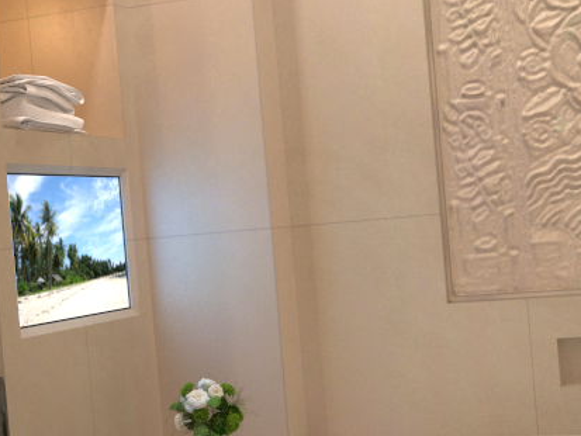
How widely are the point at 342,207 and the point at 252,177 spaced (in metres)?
0.27

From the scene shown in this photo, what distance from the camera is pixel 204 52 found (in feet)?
11.1

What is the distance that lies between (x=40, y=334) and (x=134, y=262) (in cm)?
53

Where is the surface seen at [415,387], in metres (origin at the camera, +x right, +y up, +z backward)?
(0.34, -0.46, -3.36)

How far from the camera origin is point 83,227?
317 cm

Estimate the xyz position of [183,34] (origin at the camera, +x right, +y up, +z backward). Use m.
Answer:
(-0.29, 0.50, -3.41)

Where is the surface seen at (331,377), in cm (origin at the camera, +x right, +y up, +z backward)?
(11, -44, -344)

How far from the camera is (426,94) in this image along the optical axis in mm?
3341

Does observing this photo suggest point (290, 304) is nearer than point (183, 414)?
No

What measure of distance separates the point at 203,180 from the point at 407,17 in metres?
0.70

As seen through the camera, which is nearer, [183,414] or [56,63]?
[183,414]

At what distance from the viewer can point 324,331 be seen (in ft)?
11.3

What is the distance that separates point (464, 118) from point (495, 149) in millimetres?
117

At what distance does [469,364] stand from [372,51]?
0.88 m

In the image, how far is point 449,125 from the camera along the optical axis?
3351mm

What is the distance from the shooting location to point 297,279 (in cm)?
347

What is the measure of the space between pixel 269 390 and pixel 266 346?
118 millimetres

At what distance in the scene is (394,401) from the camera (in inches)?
133

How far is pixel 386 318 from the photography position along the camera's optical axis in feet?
11.1

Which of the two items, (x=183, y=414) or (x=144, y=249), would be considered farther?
(x=144, y=249)

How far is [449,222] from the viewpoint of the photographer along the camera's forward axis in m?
3.35
